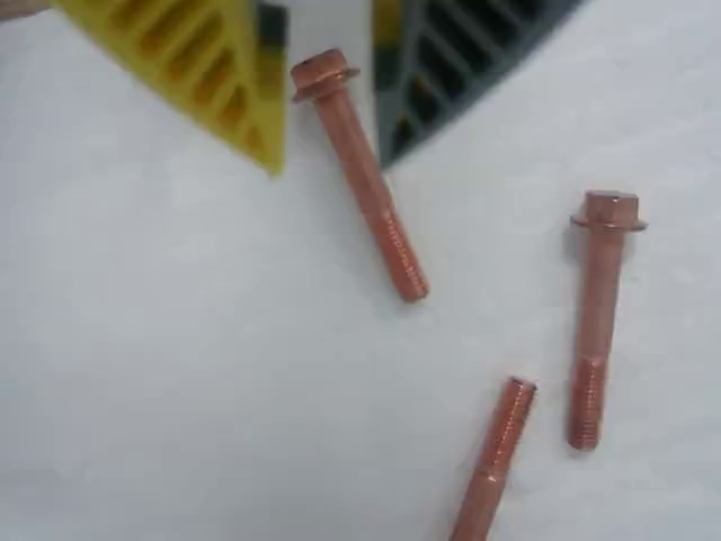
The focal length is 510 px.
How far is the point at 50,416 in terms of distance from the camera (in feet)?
1.030

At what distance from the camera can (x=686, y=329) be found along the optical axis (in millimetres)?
290

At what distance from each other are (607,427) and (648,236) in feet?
0.375

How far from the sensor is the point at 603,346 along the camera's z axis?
28.8cm

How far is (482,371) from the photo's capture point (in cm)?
29.7

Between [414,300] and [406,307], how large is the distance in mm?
11

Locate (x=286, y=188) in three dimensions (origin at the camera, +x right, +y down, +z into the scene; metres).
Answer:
(-0.040, -0.049, 0.333)

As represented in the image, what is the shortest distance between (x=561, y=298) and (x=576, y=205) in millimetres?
58

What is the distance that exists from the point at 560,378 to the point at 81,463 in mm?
285

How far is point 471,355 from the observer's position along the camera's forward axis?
0.300 metres

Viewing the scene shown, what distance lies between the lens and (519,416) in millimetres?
283

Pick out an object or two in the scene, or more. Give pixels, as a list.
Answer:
- bolt [361,182]

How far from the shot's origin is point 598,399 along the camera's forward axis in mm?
283

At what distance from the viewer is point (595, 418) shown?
0.280 m

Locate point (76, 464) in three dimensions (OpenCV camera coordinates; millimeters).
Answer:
(-163, 120, 307)
